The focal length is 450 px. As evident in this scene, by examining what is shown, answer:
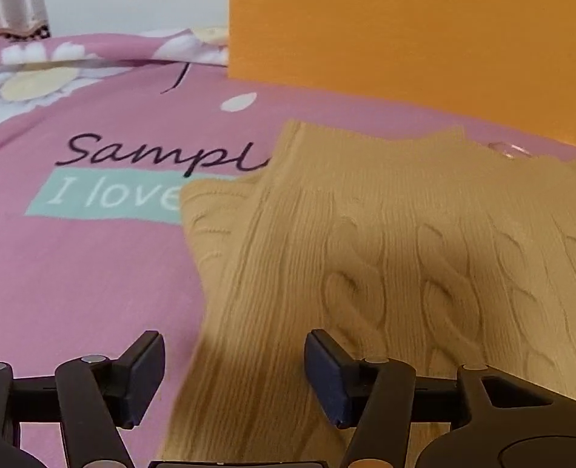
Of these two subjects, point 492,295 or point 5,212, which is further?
point 5,212

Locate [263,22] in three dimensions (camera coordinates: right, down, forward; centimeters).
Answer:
(-1.8, -18.8, 37.2)

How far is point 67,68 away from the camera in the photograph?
386mm

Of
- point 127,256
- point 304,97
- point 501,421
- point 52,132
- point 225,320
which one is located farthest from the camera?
point 304,97

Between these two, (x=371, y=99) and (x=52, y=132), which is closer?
(x=52, y=132)

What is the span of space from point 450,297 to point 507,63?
25.8 centimetres

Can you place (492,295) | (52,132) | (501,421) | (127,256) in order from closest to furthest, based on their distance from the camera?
1. (501,421)
2. (492,295)
3. (127,256)
4. (52,132)

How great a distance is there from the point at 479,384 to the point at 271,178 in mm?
204

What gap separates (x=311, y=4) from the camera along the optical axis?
35.5 centimetres

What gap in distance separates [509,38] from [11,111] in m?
0.45

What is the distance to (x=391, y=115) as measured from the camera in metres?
0.38

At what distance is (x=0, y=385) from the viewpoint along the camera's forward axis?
3.07 inches

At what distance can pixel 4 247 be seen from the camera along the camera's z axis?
9.81 inches

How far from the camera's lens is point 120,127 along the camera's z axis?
33.6cm

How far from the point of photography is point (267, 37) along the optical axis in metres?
0.38

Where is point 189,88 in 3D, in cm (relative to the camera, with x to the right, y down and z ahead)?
(-8.7, -13.1, 38.6)

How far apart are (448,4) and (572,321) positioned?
0.27 metres

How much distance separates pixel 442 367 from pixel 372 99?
0.27 m

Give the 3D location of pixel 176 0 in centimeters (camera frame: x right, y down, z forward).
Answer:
(-10.7, -23.5, 40.2)

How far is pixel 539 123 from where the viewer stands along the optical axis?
1.254 feet

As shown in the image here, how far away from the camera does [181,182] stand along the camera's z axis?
30.3 cm

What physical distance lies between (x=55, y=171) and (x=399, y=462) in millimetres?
311

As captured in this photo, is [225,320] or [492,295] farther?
[492,295]
